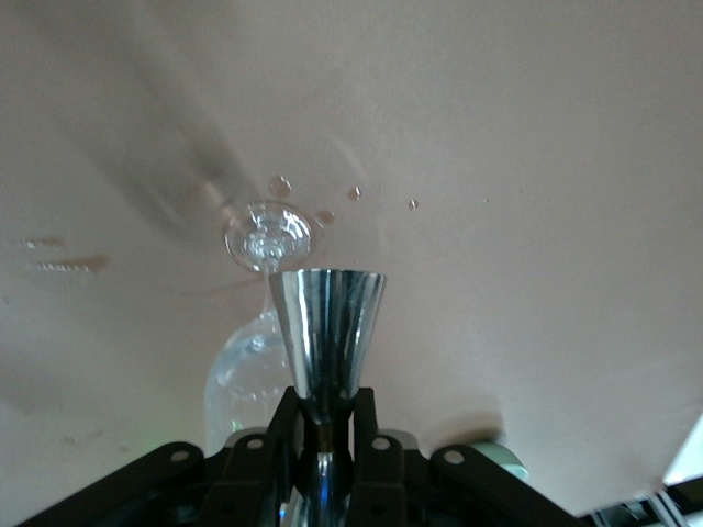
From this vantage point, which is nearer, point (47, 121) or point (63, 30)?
point (63, 30)

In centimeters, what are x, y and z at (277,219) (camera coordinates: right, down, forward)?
(-6.0, -3.8, 33.0)

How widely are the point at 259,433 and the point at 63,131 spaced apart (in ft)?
0.79

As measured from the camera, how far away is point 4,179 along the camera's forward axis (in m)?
0.27

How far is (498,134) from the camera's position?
1.029 ft

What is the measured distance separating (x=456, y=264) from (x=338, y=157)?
0.16 meters

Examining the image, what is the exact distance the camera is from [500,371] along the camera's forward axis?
1.816ft

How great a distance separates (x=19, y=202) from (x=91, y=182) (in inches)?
2.01

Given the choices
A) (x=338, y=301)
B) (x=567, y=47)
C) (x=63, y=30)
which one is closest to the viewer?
(x=338, y=301)

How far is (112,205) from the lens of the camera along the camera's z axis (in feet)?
0.98

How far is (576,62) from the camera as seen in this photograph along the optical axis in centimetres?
28.6

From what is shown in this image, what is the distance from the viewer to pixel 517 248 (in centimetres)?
40.1

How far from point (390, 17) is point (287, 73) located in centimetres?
6.9

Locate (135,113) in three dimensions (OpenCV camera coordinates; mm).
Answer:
(-135, -95, 259)

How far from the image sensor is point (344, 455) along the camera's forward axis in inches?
5.42

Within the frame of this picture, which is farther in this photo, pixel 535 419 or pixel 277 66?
pixel 535 419

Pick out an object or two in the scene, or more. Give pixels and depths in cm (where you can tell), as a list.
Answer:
- glass (250, 368)
- jigger (328, 329): 13.1 cm

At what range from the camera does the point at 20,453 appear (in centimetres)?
48.7
